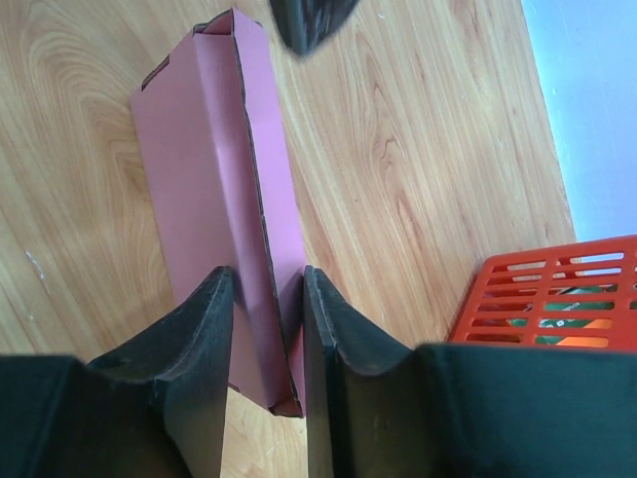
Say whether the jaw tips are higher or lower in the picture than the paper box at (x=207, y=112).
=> Lower.
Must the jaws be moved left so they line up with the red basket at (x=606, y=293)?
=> No.
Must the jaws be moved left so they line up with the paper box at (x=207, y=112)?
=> Yes.
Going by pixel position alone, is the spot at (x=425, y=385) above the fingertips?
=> No.
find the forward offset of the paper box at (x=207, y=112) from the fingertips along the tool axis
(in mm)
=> 33 mm.
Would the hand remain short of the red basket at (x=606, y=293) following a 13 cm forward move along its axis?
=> No.
